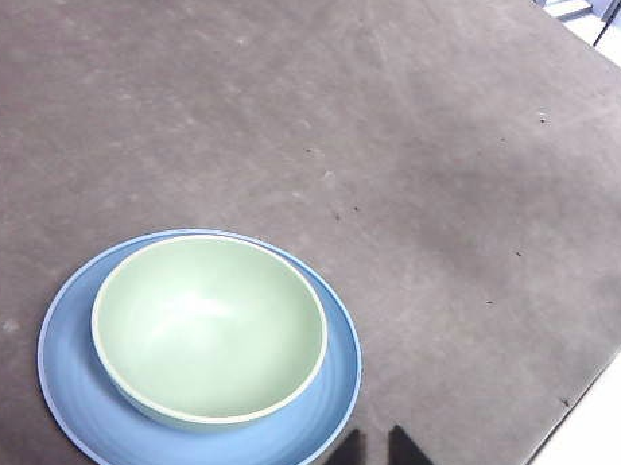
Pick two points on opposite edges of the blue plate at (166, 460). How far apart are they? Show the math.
Real size ≈ 20.3 cm
Opposite edges: (38, 362), (360, 362)
Size in pixels = 360 − 38 = 322 px
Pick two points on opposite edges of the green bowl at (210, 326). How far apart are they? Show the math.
Real size ≈ 14.1 cm
Opposite edges: (103, 365), (315, 294)
Size in pixels = √((315 − 103)² + (365 − 294)²) = 224 px
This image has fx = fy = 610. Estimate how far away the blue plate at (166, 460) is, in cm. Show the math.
Distance = focal length × real size ÷ size in pixels = 610 × 20.3 ÷ 322 = 38.5 cm
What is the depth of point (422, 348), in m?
0.486
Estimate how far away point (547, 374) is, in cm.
51.2
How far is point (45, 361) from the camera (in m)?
0.369
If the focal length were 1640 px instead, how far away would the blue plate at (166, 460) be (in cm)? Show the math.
Distance = focal length × real size ÷ size in pixels = 1640 × 20.3 ÷ 322 = 103.4 cm
